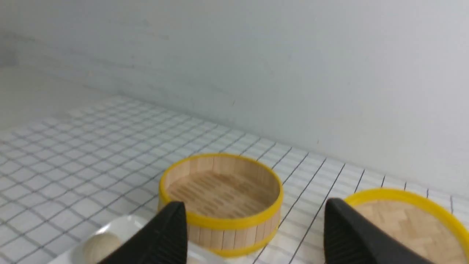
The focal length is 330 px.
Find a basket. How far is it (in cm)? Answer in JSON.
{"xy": [227, 186], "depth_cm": 65.6}
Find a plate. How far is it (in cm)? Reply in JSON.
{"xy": [126, 224], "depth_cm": 54.3}
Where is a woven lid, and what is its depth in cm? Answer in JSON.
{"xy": [414, 227], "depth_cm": 54.3}
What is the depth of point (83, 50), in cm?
121.0
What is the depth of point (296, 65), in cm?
81.7
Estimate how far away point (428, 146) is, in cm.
72.9
